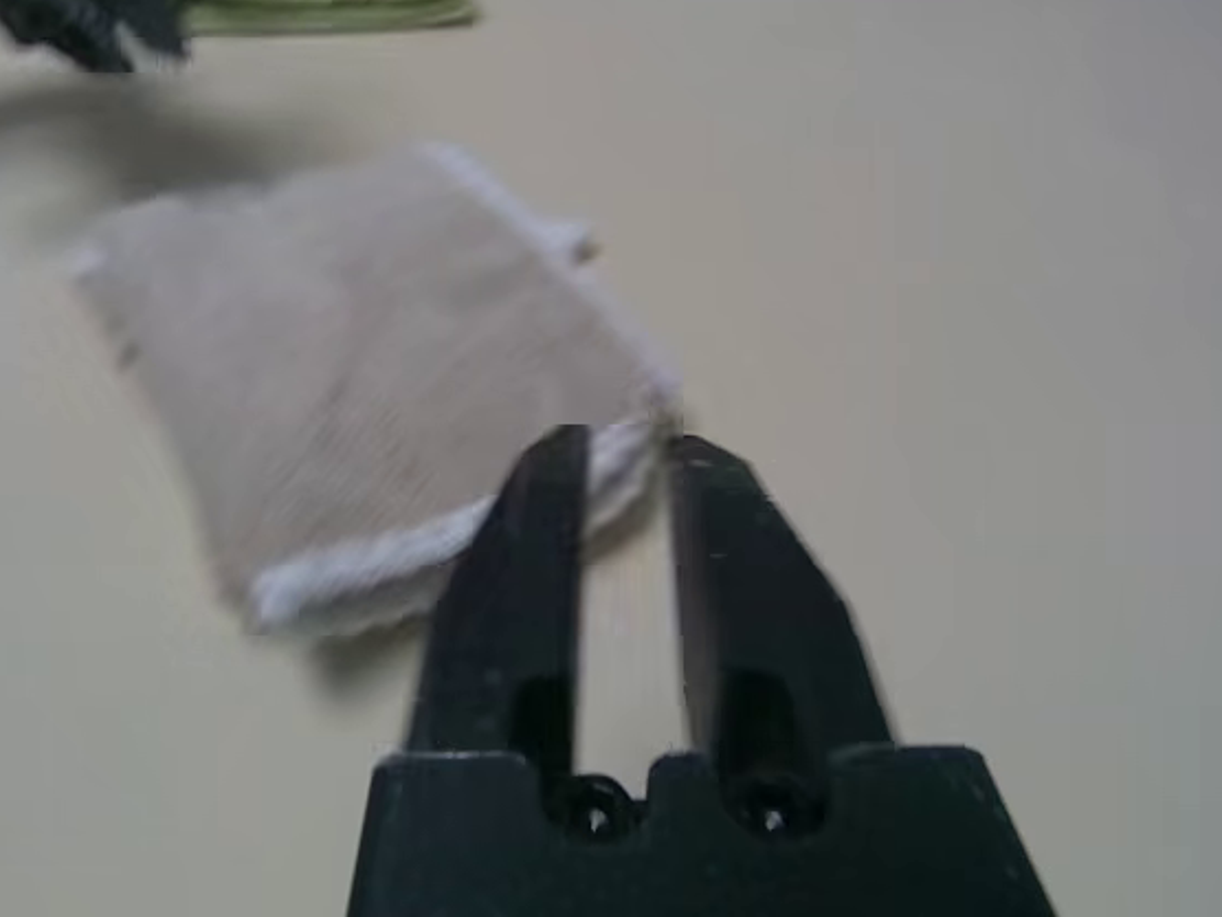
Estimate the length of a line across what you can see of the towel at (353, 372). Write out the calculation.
Actual span ≈ 14.4 cm
Edges: (179, 452), (581, 268)
Apparent span = sqrt((581 - 179)^2 + (452 - 268)^2) = 442 px
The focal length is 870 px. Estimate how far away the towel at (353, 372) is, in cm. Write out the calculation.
Depth = focal length * actual span / apparent span = 870 * 14.4 / 442 = 28.3 cm
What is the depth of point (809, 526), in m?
0.242
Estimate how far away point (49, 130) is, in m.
0.389
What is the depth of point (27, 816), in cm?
17.9
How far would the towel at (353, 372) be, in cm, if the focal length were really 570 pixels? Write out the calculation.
Depth = focal length * actual span / apparent span = 570 * 14.4 / 442 = 18.6 cm
